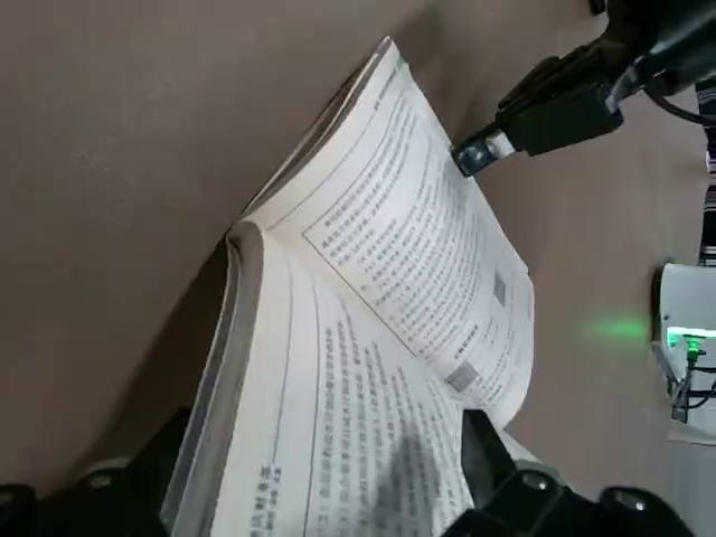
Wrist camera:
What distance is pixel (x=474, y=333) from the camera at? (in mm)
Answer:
273 mm
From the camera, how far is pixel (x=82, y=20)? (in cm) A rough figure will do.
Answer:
16 cm
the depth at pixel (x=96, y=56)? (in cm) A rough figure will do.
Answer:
16 cm
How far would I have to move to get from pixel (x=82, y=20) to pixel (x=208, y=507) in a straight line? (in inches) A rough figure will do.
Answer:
7 in
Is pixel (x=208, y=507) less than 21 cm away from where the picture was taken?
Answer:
yes
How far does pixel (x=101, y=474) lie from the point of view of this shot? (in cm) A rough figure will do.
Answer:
10 cm
